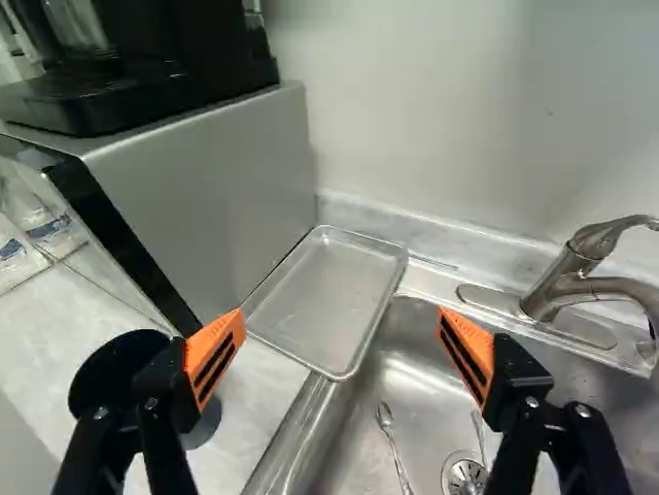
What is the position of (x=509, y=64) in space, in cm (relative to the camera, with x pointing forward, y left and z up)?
(33.4, -23.8, 26.9)

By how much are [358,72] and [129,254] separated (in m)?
0.438

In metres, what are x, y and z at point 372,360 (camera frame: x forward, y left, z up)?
(0.563, -0.077, -0.237)

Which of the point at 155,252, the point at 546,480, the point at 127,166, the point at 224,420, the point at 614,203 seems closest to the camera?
the point at 127,166

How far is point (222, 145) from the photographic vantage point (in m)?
0.311

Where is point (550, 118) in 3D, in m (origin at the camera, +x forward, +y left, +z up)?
(0.350, -0.310, 0.203)

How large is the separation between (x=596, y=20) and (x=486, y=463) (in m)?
0.705

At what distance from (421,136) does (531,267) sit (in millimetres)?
330

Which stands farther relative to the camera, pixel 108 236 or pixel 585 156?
pixel 585 156

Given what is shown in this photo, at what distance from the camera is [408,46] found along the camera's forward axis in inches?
14.58

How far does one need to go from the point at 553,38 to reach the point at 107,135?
52.9cm

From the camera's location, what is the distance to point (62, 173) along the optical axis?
7.42 inches

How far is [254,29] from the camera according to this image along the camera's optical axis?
13.86 inches

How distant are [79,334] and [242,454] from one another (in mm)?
408

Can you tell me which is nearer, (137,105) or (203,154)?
(137,105)

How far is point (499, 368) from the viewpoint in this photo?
4.46 inches

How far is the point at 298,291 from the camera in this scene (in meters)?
0.494

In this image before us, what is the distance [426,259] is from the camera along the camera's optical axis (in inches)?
21.76

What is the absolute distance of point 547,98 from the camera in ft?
1.109

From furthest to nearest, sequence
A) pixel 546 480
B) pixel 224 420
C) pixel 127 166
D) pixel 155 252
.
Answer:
pixel 546 480 → pixel 224 420 → pixel 155 252 → pixel 127 166

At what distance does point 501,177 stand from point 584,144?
0.363ft

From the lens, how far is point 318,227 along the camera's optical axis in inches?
23.69

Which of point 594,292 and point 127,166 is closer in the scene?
point 127,166
